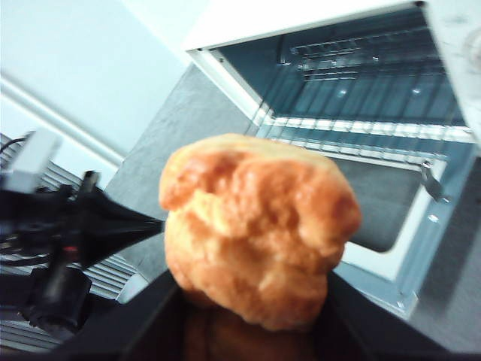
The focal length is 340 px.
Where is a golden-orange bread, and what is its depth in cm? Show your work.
Location: (264, 214)
Edges: (160, 194), (339, 258)
Apparent size = √((339 - 160)² + (258 - 194)²) = 190 px
Physical size ≈ 4.6 cm
Distance = focal length × physical size / apparent size = 340 × 4.6 / 190 = 8.2 cm
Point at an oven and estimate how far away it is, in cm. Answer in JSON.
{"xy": [371, 86], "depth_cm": 43.1}
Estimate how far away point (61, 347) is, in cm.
6.9
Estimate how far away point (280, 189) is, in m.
0.076
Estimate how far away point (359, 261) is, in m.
0.338
